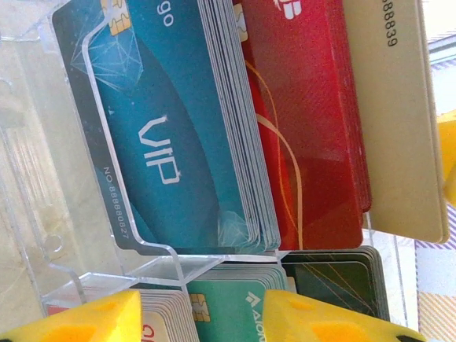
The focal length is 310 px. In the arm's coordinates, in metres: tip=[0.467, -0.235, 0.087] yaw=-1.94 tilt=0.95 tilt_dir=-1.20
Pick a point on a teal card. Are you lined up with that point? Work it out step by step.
Teal card: at (233, 322)
Going straight down, the gripper lands at: (178, 300)
Offset right in the picture ≈ 0.015 m
Offset up in the picture ≈ -0.008 m
Picture right, in the arm's axes = (cos(yaw), sin(yaw)) = (cos(-1.94), sin(-1.94)) = (-0.361, -0.933)
Picture up, in the arm's axes = (-sin(yaw), cos(yaw)) = (0.933, -0.361)
Move = offset right × picture right + offset up × picture up = 0.015 × (-0.361, -0.933) + (-0.008) × (0.933, -0.361) = (-0.013, -0.011) m
Target = tip + move = (0.467, -0.235) + (-0.013, -0.011) = (0.454, -0.246) m
Distance to move = √((-0.013)² + (-0.011)²) = 0.017 m
Lined up (within 0.02 m)? 0.017 < 0.02, so yes
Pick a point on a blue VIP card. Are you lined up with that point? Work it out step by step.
Blue VIP card: at (165, 156)
Going straight down, the gripper lands at: (178, 300)
Offset right in the picture ≈ -0.009 m
Offset up in the picture ≈ 0.046 m
Picture right, in the arm's axes = (cos(yaw), sin(yaw)) = (cos(-1.94), sin(-1.94)) = (-0.361, -0.933)
Picture up, in the arm's axes = (-sin(yaw), cos(yaw)) = (0.933, -0.361)
Move = offset right × picture right + offset up × picture up = -0.009 × (-0.361, -0.933) + 0.046 × (0.933, -0.361) = (0.046, -0.008) m
Target = tip + move = (0.467, -0.235) + (0.046, -0.008) = (0.513, -0.243) m
Distance to move = √(0.046² + (-0.008)²) = 0.047 m
Lined up (within 0.02 m)? 0.047 ≥ 0.02, so no
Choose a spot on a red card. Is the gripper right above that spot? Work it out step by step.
Red card: at (307, 118)
Going straight down, the gripper lands at: (178, 300)
Offset right in the picture ≈ 0.015 m
Offset up in the picture ≈ 0.055 m
Picture right, in the arm's axes = (cos(yaw), sin(yaw)) = (cos(-1.94), sin(-1.94)) = (-0.361, -0.933)
Picture up, in the arm's axes = (-sin(yaw), cos(yaw)) = (0.933, -0.361)
Move = offset right × picture right + offset up × picture up = 0.015 × (-0.361, -0.933) + 0.055 × (0.933, -0.361) = (0.046, -0.034) m
Target = tip + move = (0.467, -0.235) + (0.046, -0.034) = (0.513, -0.269) m
Distance to move = √(0.046² + (-0.034)²) = 0.057 m
Lined up (within 0.02 m)? 0.057 ≥ 0.02, so no
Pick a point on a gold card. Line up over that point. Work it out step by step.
Gold card: at (397, 118)
Going straight down, the gripper lands at: (178, 300)
Offset right in the picture ≈ 0.033 m
Offset up in the picture ≈ 0.055 m
Picture right, in the arm's axes = (cos(yaw), sin(yaw)) = (cos(-1.94), sin(-1.94)) = (-0.361, -0.933)
Picture up, in the arm's axes = (-sin(yaw), cos(yaw)) = (0.933, -0.361)
Move = offset right × picture right + offset up × picture up = 0.033 × (-0.361, -0.933) + 0.055 × (0.933, -0.361) = (0.039, -0.051) m
Target = tip + move = (0.467, -0.235) + (0.039, -0.051) = (0.506, -0.286) m
Distance to move = √(0.039² + (-0.051)²) = 0.064 m
Lined up already (within 0.02 m)? 0.064 ≥ 0.02, so no
